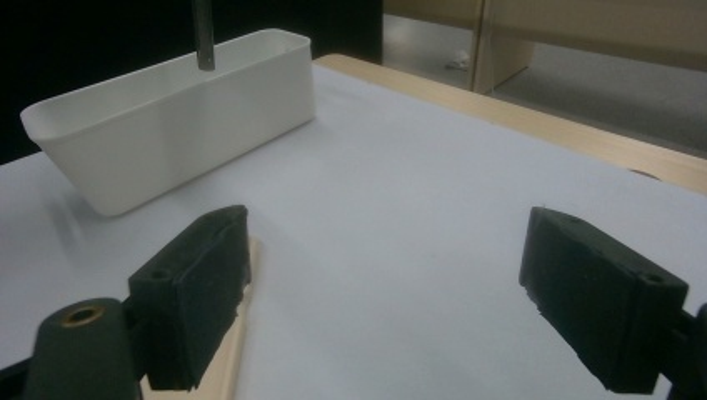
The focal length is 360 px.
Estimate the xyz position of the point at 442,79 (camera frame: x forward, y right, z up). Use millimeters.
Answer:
(2090, 520, 700)

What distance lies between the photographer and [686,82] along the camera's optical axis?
181.8 cm

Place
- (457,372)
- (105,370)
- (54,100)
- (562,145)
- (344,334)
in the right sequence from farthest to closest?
(562,145), (54,100), (344,334), (457,372), (105,370)

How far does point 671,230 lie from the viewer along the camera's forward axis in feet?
0.92

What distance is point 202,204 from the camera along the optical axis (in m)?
0.35

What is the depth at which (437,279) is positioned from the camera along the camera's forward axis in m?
0.27

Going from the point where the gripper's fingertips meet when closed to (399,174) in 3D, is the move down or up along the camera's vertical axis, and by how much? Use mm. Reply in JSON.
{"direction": "up", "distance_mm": 32}

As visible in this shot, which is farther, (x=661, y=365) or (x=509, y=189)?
(x=509, y=189)

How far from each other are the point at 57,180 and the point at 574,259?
1.647 ft

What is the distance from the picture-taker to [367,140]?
0.41 meters

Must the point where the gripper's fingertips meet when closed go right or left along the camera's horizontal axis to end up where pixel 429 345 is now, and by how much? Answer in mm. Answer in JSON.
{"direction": "right", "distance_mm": 40}

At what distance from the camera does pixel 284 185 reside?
1.192 ft

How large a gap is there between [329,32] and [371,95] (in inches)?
36.57

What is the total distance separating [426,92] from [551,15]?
1.26 metres

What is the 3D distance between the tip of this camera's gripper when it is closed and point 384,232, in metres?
0.19

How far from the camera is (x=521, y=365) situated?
214 millimetres

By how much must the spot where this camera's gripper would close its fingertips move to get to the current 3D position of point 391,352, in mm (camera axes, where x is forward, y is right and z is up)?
(115, 15, -89)

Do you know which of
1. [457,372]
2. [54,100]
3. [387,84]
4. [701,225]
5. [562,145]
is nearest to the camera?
[457,372]

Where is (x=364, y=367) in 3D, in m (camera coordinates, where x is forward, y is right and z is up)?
(0.222, 0.007, -0.103)

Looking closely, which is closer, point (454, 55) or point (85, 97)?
point (85, 97)

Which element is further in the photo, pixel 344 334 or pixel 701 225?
pixel 701 225

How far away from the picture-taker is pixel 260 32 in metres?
0.45

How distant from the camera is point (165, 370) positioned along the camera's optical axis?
67 mm

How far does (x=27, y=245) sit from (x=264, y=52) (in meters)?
0.32

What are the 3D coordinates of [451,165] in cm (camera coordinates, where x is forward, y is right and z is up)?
(36.6, 9.9, 3.5)

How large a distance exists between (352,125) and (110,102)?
0.26 metres

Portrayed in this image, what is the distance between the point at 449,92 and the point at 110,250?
1.520 ft
